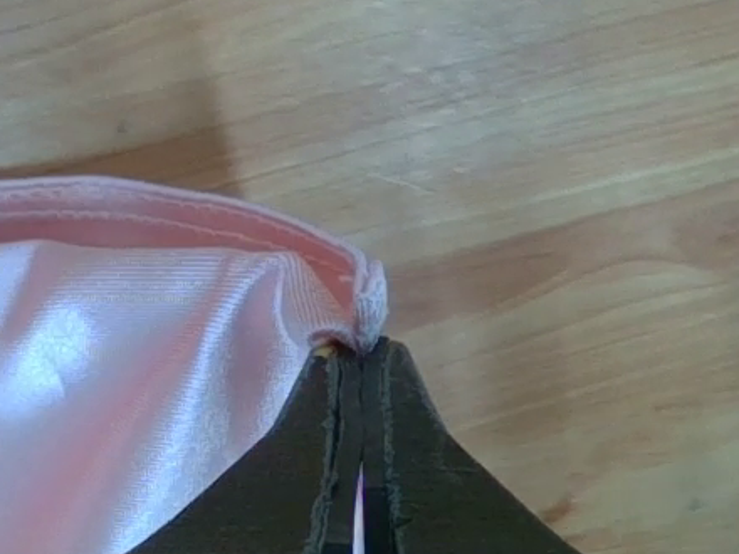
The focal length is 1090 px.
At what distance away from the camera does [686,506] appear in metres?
0.244

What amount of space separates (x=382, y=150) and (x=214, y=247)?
0.035 meters

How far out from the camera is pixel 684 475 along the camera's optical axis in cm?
24.1

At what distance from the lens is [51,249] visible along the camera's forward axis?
18.9cm

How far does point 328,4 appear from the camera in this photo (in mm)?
185

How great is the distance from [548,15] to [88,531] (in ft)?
0.420

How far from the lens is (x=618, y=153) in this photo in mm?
207

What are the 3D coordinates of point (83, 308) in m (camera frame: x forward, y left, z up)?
(0.192, 0.050, -0.005)

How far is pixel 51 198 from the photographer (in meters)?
0.187

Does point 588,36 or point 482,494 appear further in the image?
point 588,36

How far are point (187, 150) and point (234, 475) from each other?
0.103 metres

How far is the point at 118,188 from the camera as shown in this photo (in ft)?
0.620

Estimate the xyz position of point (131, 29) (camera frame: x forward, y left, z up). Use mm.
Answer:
(180, 40, 41)

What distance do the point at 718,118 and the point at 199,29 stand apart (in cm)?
10.0

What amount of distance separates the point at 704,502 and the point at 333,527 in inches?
7.02

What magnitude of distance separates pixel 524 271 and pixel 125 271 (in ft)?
0.250

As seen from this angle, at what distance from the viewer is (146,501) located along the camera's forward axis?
0.671 feet

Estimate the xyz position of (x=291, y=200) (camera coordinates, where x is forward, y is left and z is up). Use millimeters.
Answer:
(198, 14, 14)

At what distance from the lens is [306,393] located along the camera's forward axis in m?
0.123
